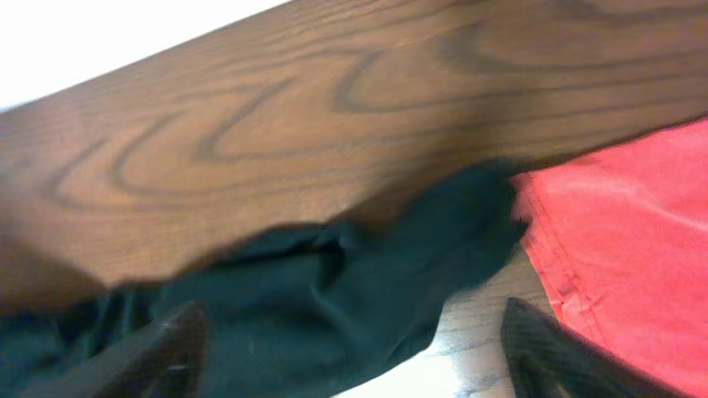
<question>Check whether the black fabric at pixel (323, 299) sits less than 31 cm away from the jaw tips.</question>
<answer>Yes.</answer>
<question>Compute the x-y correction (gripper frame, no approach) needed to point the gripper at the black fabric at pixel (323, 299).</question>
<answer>2.2 cm left; 12.1 cm down.</answer>
